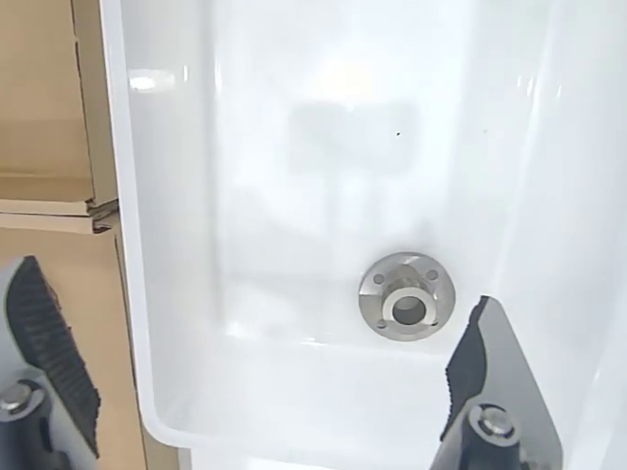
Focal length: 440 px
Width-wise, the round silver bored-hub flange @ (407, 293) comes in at 5.4 cm.
